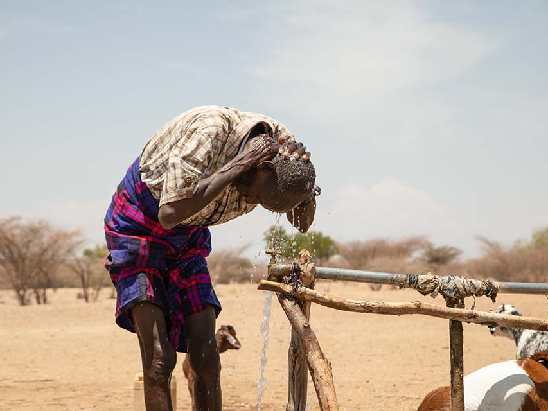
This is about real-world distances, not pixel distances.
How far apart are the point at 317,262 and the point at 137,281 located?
20.5 metres

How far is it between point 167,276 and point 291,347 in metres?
0.74

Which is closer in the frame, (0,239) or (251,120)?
(251,120)

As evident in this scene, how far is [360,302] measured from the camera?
9.67ft

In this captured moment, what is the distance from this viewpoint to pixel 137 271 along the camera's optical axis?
3.11 meters

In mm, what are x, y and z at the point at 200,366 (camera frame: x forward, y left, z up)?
(3318, 373, -820)

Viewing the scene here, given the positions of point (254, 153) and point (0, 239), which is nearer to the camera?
point (254, 153)

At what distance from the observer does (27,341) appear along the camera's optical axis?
416 inches

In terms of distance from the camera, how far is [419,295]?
13116 millimetres

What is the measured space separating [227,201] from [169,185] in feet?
1.58

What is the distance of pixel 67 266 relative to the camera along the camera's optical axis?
23243 mm

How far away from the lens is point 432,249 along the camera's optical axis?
2750 cm

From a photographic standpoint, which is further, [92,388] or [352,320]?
[352,320]

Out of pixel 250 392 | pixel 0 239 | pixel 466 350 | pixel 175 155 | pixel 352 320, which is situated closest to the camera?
pixel 175 155

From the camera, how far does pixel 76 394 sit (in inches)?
247

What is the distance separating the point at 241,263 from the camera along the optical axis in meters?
28.1

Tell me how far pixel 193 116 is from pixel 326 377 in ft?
4.16

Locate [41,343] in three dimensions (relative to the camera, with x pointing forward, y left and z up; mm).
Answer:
(10278, 3676, -2188)

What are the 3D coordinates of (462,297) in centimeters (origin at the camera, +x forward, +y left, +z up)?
(329, -95, -46)

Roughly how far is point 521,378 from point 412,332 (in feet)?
23.1

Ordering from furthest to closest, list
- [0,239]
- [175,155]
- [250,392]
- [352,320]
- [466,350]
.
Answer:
[0,239] → [352,320] → [466,350] → [250,392] → [175,155]

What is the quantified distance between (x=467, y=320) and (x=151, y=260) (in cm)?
156

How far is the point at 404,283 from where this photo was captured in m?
3.24
